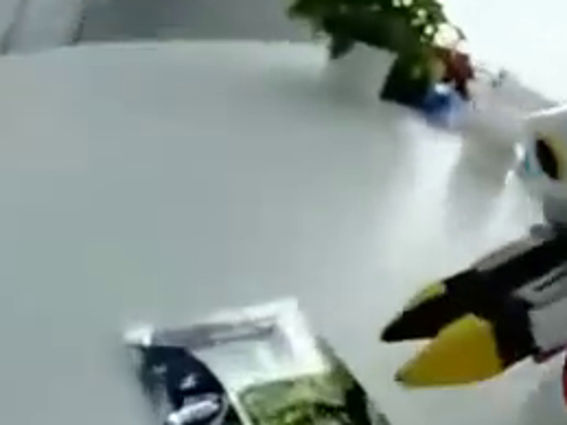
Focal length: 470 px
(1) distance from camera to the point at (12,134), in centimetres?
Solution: Somewhere near 45.6cm.
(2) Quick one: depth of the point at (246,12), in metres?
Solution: The camera is 2.521m from the point at (246,12).
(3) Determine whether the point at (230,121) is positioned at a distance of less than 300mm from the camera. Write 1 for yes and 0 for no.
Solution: 0
